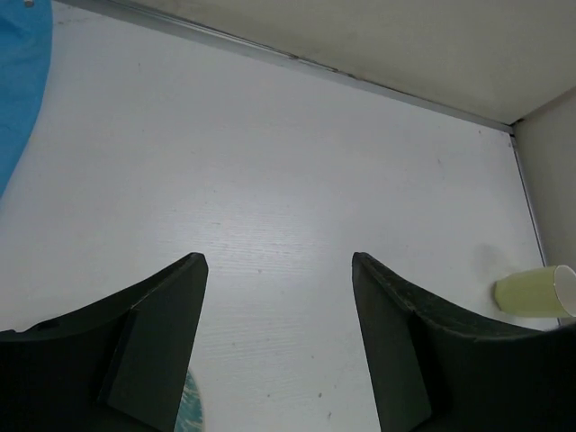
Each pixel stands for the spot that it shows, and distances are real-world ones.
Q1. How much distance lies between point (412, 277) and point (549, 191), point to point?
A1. About 19.3 inches.

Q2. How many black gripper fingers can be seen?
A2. Two fingers

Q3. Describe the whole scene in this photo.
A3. A black gripper reaches over a mostly empty white surface bordered by pale walls. A pale green, cup-like object lies near the right edge, and part of something blue shows at the top left. A curved, bluish-green edge peeks out beside the left finger at the bottom.

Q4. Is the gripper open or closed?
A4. The gripper is open.

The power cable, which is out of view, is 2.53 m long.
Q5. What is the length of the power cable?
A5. The power cable is 2.53 m long.

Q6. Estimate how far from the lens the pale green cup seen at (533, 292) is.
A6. About 22.8 inches.

